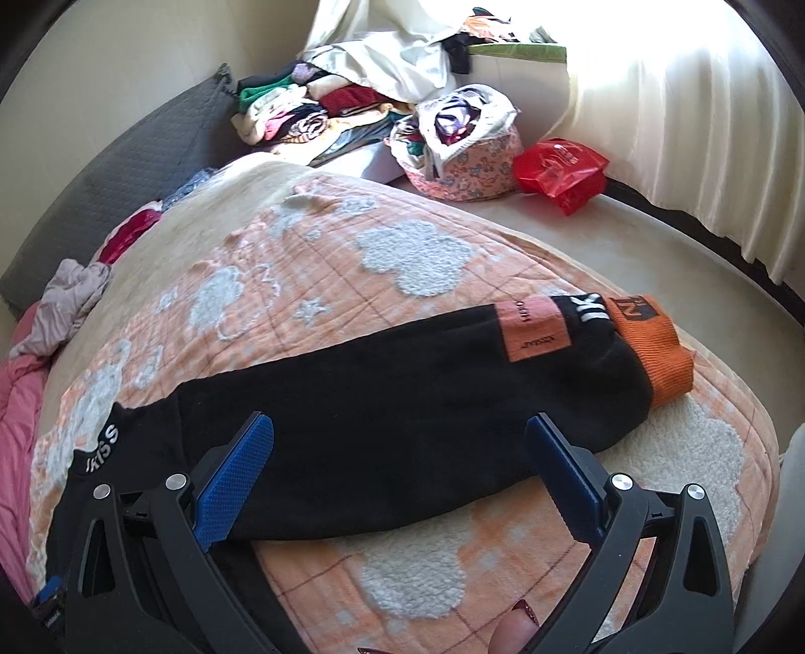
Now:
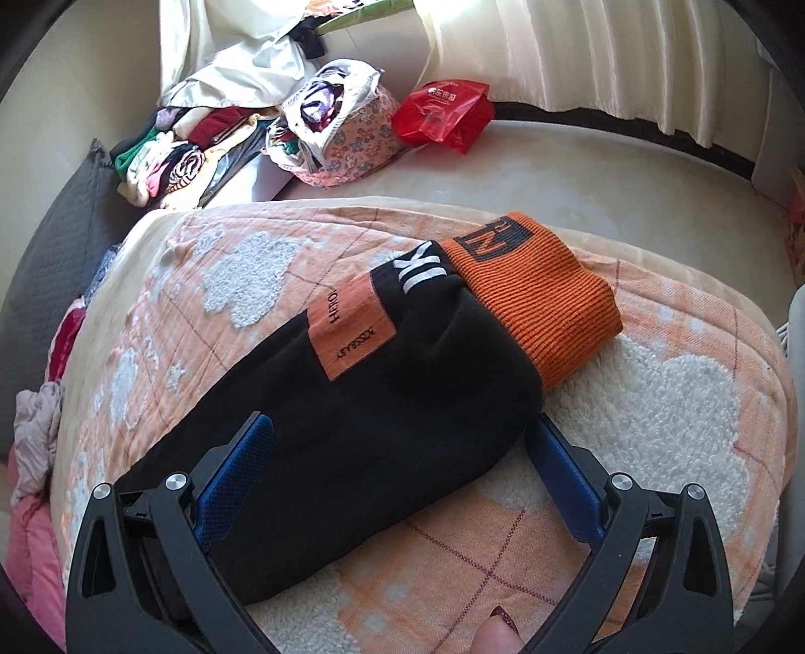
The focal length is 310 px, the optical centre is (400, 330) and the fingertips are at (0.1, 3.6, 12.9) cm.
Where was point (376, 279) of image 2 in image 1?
[559, 305]
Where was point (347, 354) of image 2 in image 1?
[529, 347]
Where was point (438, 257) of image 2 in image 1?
[603, 306]
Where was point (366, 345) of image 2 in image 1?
[545, 345]
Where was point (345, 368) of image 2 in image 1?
[526, 356]
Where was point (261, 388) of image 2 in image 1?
[432, 351]
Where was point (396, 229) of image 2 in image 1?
[561, 272]
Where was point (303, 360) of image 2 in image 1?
[489, 341]
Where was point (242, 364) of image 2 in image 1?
[416, 325]
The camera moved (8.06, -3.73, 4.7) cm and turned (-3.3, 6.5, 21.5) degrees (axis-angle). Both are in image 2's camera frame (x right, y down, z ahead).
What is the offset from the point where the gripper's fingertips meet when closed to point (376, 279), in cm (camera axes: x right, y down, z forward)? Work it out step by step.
Same point in image 1: (559, 305)
Lens distortion: too large to triangulate
Depth by eye: about 14.8 cm
Right of the camera = (x - centre x) * depth / focal length = (376 - 400) * 14.8 / 310 = -1.1 cm
Down from the camera = (y - centre y) * depth / focal length = (279 - 330) * 14.8 / 310 = -2.4 cm
From the fingertips = (right, down, depth) - fingertips = (-1.1, -2.4, 14.8) - (0.1, 3.6, 12.9) = (-1.2, -6.0, 1.9) cm
Is that point where the fingertips would close? no
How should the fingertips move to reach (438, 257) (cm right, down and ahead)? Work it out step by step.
Same point in image 1: (603, 306)
Lens distortion: too large to triangulate
Depth by eye: about 13.7 cm
Right of the camera = (x - centre x) * depth / focal length = (438 - 400) * 13.7 / 310 = 1.7 cm
Down from the camera = (y - centre y) * depth / focal length = (257 - 330) * 13.7 / 310 = -3.2 cm
From the fingertips = (right, down, depth) - fingertips = (1.7, -3.2, 13.7) - (0.1, 3.6, 12.9) = (1.6, -6.8, 0.8) cm
Is that point where the fingertips would close? no
